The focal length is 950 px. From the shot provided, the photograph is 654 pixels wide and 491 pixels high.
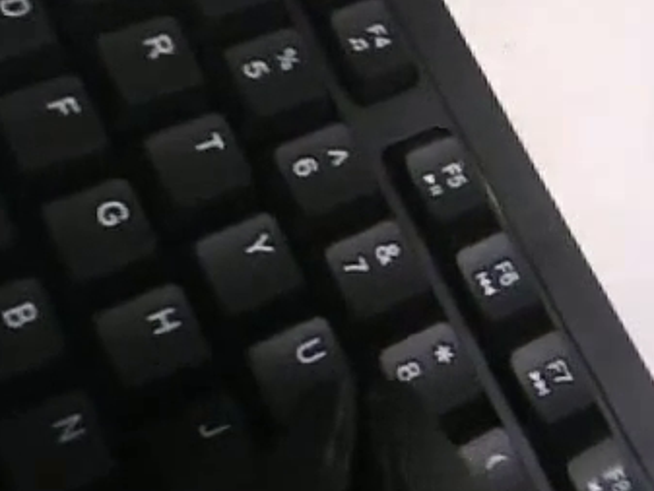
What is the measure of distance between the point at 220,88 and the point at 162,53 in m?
0.011

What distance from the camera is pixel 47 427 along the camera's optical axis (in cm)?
14.2

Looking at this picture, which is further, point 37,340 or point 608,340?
point 608,340

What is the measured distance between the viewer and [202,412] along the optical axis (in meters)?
0.147

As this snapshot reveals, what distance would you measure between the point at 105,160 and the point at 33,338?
3.1 centimetres

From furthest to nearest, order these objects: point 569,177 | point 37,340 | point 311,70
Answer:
point 569,177, point 311,70, point 37,340

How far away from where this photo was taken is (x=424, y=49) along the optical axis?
17.6 centimetres

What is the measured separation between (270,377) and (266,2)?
0.066m

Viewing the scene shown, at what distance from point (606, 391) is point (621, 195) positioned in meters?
0.054

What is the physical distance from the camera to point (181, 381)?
0.148 metres

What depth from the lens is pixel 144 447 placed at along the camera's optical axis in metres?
0.145

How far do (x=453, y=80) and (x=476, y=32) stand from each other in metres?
0.034

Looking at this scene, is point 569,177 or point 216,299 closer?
point 216,299

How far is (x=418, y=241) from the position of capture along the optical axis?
6.47 inches

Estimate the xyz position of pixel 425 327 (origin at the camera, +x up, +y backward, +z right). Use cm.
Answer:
(-1.4, -16.0, 1.7)

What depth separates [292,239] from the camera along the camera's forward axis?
160 mm

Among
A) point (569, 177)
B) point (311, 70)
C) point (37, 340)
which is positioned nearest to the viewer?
point (37, 340)

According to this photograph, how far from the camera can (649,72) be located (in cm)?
21.3

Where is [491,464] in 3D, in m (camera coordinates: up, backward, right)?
(-0.035, -0.154, 0.026)

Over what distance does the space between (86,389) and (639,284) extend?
114 mm

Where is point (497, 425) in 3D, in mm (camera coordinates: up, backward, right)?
(-30, -157, 28)

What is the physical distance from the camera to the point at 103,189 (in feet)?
0.502
